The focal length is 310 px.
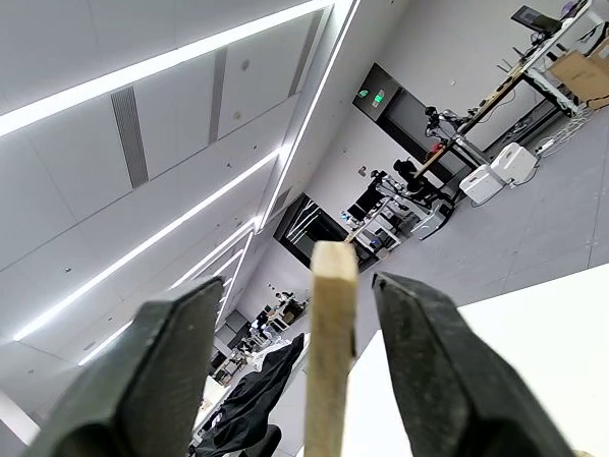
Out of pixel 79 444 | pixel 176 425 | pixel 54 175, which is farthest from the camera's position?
pixel 54 175

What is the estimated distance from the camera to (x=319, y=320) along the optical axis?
85mm

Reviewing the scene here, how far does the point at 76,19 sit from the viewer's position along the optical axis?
5.124 ft

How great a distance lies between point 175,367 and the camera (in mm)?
69

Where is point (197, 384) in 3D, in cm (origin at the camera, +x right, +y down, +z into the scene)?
(-2.8, 4.1, 7.9)

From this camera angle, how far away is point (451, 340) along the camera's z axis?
61 mm

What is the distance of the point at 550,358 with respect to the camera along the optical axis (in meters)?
0.336

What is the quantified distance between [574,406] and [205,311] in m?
0.363

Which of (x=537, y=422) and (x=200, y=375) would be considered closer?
(x=537, y=422)

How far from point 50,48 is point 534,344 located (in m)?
2.172

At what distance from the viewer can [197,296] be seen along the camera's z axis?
0.081m

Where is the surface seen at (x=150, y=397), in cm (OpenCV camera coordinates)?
(-3.0, 3.3, 5.9)

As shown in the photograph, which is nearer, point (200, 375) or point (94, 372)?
point (94, 372)

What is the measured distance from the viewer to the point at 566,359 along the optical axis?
12.53 inches

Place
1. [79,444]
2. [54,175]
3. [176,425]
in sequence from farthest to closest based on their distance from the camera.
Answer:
[54,175], [176,425], [79,444]

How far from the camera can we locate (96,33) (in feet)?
5.462

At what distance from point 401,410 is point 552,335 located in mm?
396

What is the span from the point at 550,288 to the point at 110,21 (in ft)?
7.164

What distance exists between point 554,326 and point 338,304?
1.387 ft

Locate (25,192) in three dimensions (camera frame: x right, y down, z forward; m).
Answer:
(-1.706, -0.218, 1.921)

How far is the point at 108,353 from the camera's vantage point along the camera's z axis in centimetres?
6.2

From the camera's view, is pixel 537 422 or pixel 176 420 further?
pixel 176 420
